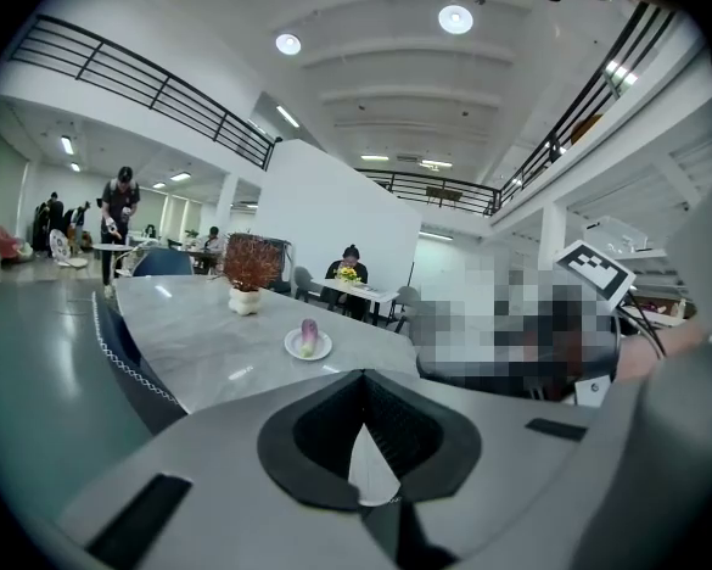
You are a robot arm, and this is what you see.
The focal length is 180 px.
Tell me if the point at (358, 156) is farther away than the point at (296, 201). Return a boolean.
true
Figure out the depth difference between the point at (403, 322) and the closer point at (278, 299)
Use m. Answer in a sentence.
The distance from the camera to the point at (403, 322) exceeds that to the point at (278, 299) by 0.73 m.
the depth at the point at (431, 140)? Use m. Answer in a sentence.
The z-distance from the camera to the point at (431, 140) is 5.17 m.
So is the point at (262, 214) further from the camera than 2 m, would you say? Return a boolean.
true
